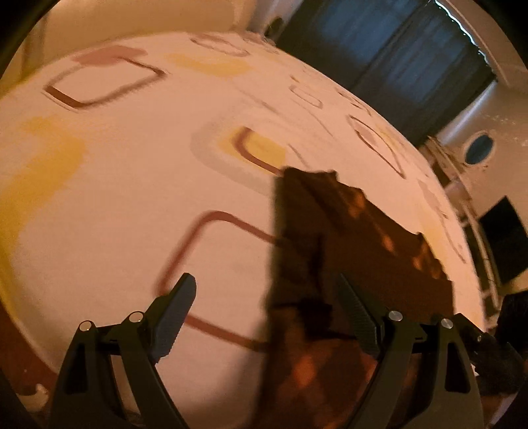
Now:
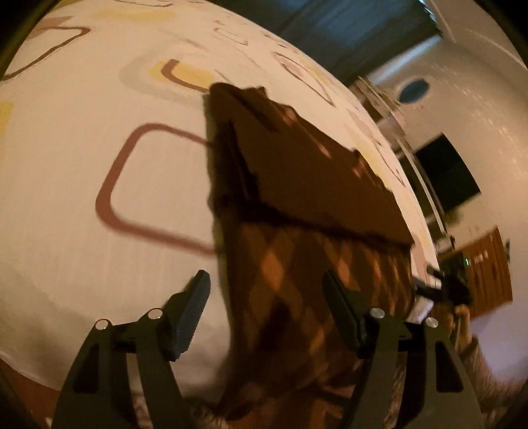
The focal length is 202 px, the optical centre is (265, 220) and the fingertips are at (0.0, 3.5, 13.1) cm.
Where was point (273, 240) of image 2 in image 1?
[314, 346]
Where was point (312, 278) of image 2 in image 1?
[340, 382]
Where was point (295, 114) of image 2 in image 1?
[364, 199]
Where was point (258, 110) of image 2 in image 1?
[329, 203]
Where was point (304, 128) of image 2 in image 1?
[371, 216]
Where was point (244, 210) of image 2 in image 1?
[296, 314]
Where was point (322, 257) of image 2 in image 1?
[357, 365]
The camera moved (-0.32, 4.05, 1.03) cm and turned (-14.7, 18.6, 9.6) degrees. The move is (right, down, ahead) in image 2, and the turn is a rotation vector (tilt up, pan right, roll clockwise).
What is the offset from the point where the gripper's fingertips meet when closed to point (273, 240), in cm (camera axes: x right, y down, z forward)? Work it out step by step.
In image 1: (314, 346)
Lens distortion: too large to triangulate
Depth by eye ≈ 14.1 cm
Right of the camera = (x − centre x) × depth ÷ focal length = (273 − 265) × 14.1 ÷ 202 = 0.6 cm
Down from the camera = (y − centre y) × depth ÷ focal length = (240 − 220) × 14.1 ÷ 202 = 1.4 cm
Offset = (right, down, depth) − fingertips = (0.6, 1.4, 14.1) − (0.0, 3.5, 13.1) = (0.6, -2.1, 1.0) cm
Between the fingers? no
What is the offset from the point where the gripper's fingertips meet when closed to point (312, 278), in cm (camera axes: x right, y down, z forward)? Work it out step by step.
In image 1: (340, 382)
Lens distortion: too large to triangulate
Depth by eye ≈ 14.8 cm
Right of the camera ≈ 3.6 cm
Down from the camera ≈ 4.4 cm
Offset = (right, down, depth) − fingertips = (3.6, 4.4, 14.8) − (0.0, 3.5, 13.1) = (3.6, 0.9, 1.7) cm
Between the fingers? maybe
